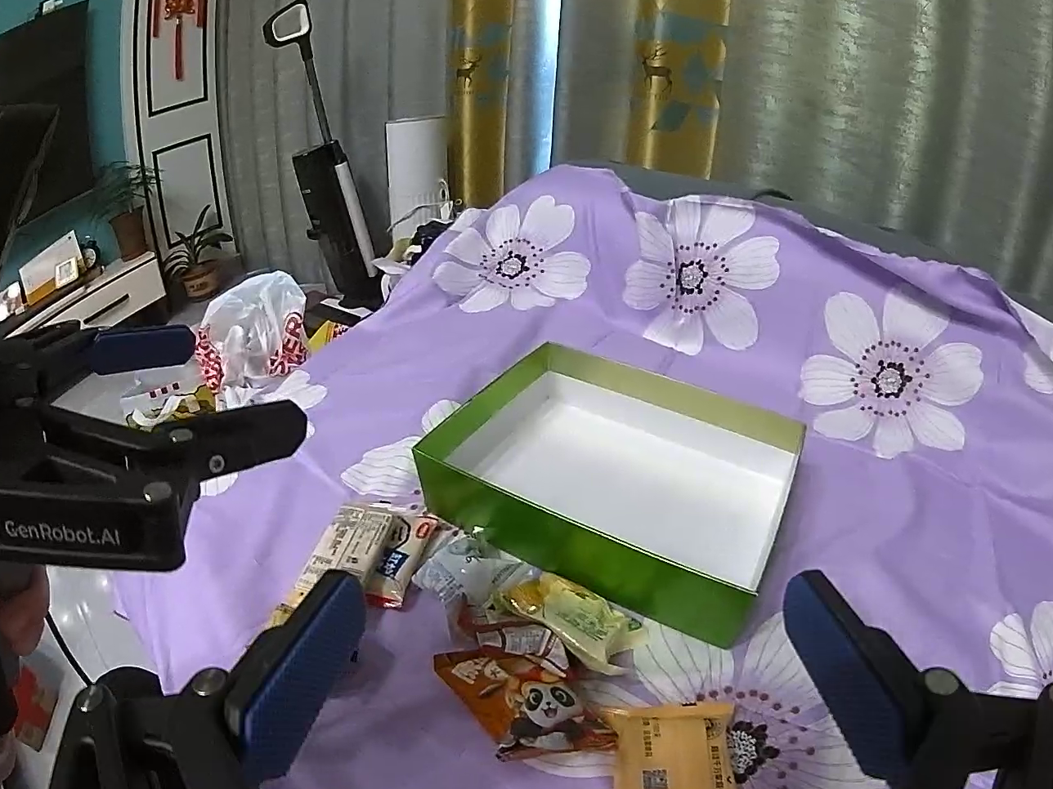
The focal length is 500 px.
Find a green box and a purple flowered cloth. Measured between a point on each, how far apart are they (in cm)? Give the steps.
Green box: at (643, 485), depth ≈ 44.6 cm
Purple flowered cloth: at (970, 492), depth ≈ 42.7 cm
Difference in the image plane ≈ 37.3 cm
Depth difference = 44.6 - 42.7 = 1.9 cm
Total distance = √(difference in the image plane² + depth difference²) = √(37.3² + 1.9²) = 37.3 cm
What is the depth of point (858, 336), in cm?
55.1
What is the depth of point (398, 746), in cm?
24.5
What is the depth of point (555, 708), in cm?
23.9
